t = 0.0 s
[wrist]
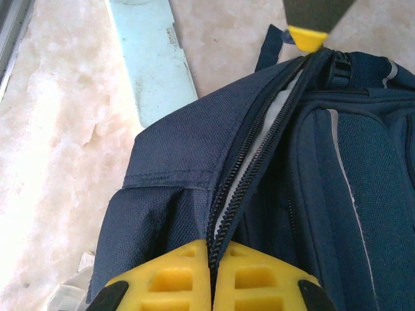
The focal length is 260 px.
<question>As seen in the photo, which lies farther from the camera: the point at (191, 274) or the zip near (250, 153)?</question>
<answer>the zip near (250, 153)</answer>
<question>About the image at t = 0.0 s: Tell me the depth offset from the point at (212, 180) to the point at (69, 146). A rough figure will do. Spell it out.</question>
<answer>six inches</answer>
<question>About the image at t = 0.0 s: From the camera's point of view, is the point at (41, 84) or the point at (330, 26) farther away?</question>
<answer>the point at (41, 84)</answer>
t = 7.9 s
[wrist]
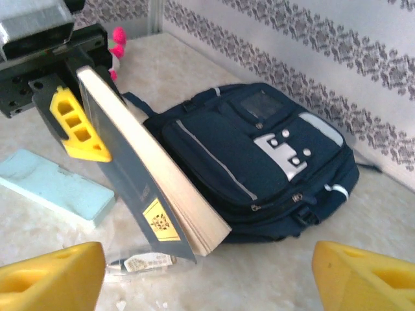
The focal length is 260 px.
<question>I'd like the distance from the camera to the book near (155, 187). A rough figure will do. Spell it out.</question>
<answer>six inches</answer>
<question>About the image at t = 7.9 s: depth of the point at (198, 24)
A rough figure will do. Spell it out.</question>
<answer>thirty-two inches</answer>
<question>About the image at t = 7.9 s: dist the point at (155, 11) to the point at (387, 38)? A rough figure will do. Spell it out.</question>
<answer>twenty-eight inches</answer>
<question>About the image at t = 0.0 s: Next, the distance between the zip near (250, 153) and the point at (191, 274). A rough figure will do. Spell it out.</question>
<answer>two inches</answer>
